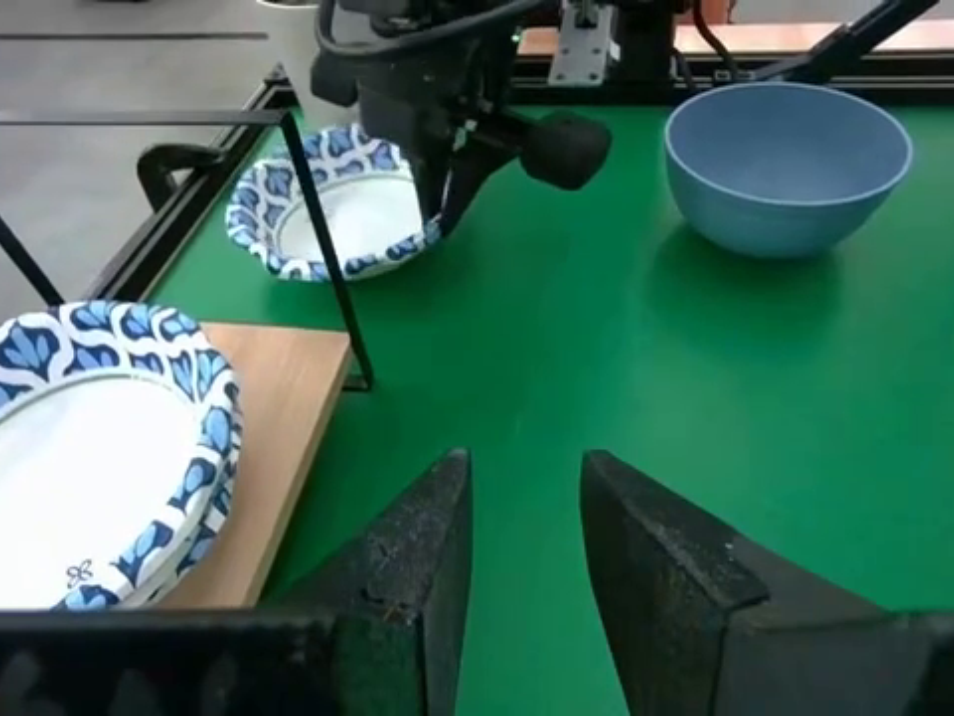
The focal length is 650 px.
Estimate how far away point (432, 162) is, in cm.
40.9
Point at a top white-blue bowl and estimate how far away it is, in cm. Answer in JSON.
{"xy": [267, 237], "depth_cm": 47.9}
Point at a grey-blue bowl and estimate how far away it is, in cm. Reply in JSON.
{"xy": [788, 152], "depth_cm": 46.8}
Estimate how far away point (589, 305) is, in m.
0.43
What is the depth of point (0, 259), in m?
2.08
